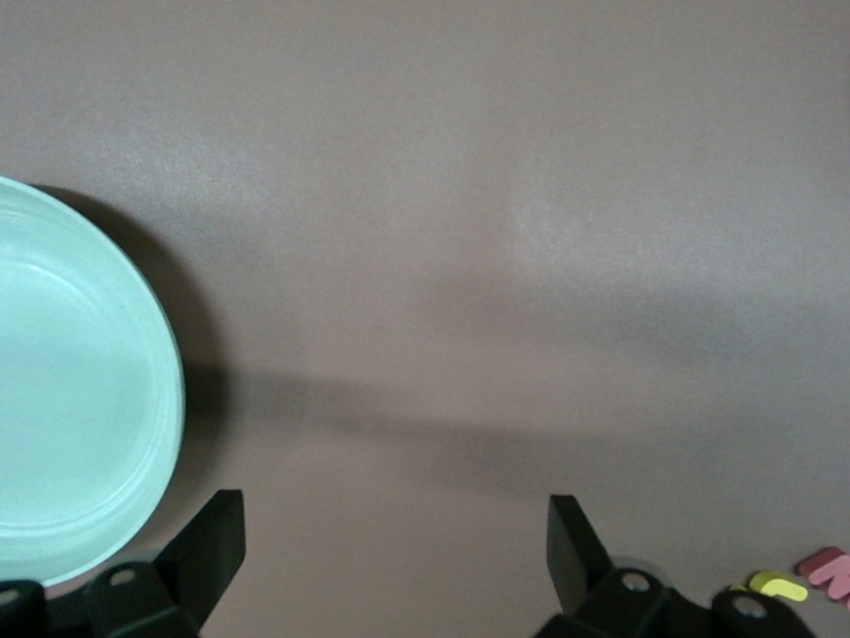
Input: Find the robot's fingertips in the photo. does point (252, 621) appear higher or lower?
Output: lower
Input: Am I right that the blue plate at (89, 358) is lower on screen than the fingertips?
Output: no
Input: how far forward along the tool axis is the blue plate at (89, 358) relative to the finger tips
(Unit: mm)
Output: approx. 91 mm
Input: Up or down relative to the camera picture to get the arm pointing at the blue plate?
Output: up
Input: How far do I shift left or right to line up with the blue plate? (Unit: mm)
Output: left by 157 mm
